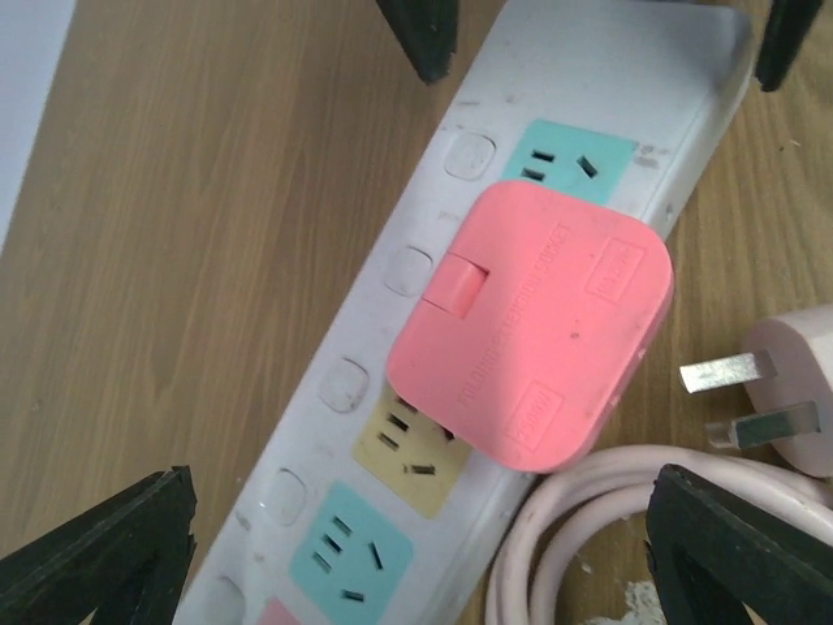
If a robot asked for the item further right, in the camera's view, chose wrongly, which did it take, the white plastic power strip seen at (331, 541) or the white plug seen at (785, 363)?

The white plastic power strip

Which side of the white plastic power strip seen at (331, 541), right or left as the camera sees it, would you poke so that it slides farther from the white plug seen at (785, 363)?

Right

